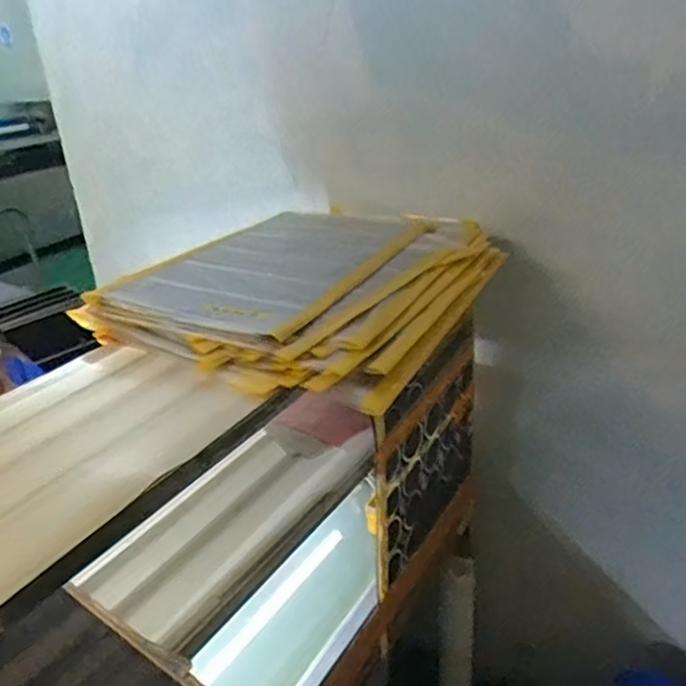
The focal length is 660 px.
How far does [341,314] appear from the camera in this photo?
0.877 meters

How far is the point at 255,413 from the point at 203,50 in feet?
3.084

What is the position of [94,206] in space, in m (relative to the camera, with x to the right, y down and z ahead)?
(-0.651, -0.359, 1.728)

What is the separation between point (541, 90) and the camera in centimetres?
106.2

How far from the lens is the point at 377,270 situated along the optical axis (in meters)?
0.986

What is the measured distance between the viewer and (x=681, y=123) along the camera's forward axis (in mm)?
939

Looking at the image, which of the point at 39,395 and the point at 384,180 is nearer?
the point at 39,395

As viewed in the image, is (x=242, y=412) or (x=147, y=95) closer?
(x=242, y=412)

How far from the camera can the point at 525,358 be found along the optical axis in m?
1.410

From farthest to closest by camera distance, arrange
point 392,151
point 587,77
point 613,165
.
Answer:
point 392,151 > point 613,165 > point 587,77

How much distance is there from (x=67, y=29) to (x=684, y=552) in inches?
69.00

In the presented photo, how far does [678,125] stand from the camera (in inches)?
37.33

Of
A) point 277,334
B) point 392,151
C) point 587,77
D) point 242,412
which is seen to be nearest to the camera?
point 242,412

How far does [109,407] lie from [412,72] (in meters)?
0.802

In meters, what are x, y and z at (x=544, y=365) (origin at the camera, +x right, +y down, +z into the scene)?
(0.426, 0.048, 1.397)

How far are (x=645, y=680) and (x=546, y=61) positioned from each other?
1339mm

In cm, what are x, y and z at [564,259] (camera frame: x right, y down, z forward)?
(40.3, -15.1, 119.9)

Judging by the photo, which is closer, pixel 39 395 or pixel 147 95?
pixel 39 395

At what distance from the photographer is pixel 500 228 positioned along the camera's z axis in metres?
1.236

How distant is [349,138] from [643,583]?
1145 mm

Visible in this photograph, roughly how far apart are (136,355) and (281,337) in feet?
0.633

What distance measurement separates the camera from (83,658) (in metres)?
0.673

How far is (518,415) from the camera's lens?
4.969ft
